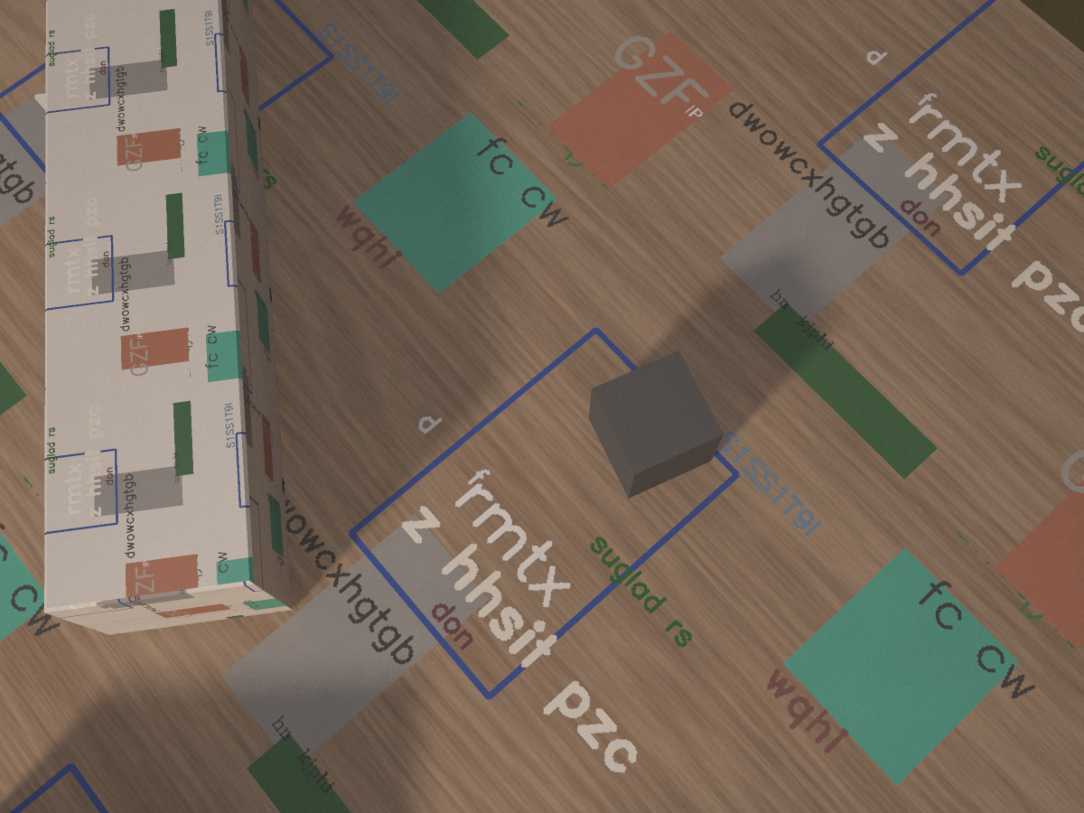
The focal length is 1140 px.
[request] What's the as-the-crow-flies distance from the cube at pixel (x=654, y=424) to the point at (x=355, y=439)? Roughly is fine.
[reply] 84 mm.
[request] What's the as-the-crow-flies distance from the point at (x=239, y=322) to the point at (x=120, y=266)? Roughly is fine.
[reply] 34 mm.
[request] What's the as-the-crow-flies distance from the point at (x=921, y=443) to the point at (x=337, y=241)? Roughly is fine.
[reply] 175 mm.
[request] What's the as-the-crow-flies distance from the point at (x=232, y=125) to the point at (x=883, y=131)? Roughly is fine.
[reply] 190 mm.
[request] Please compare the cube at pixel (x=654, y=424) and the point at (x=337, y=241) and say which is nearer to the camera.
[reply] The cube at pixel (x=654, y=424).
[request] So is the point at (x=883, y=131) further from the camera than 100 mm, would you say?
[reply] Yes.
